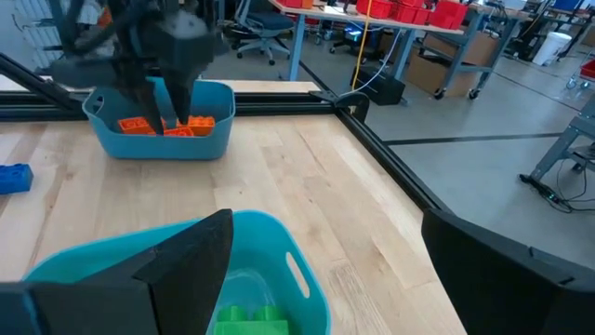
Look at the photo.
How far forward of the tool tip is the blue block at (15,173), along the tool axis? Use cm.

approximately 24.1 centimeters

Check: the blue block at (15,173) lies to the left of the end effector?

yes

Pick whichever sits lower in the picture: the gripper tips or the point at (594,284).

the point at (594,284)

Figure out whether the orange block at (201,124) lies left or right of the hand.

left

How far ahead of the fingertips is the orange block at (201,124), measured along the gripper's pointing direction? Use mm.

approximately 381 millimeters

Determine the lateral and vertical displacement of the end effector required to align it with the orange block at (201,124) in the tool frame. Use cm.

left: 16.8 centimeters, down: 4.6 centimeters

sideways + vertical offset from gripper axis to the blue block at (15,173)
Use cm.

left: 35.5 centimeters, down: 7.6 centimeters

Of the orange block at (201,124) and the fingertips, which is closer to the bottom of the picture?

the fingertips

